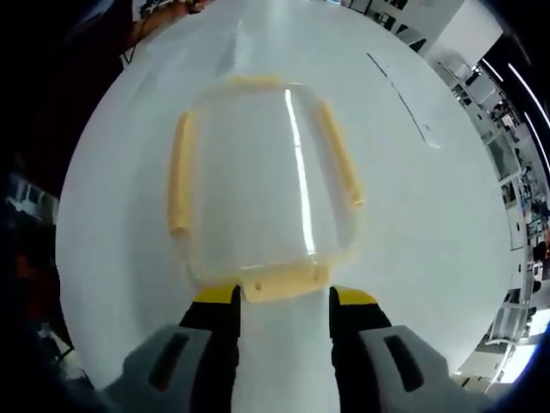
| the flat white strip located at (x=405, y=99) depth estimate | 25.8 cm |
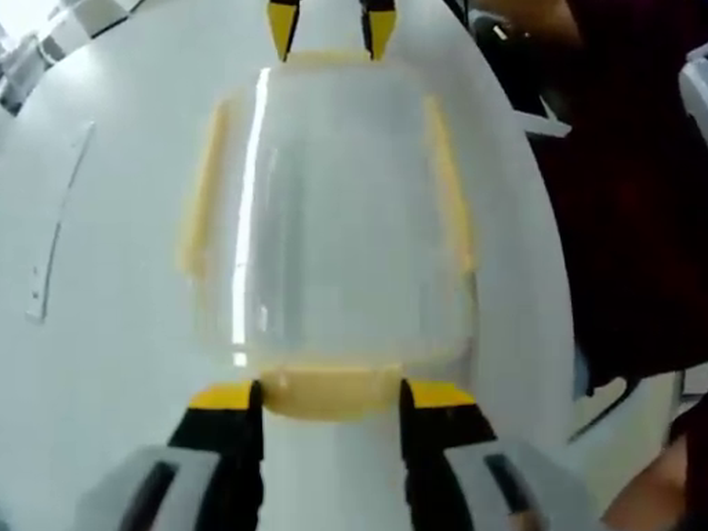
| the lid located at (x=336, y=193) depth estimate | 22.1 cm |
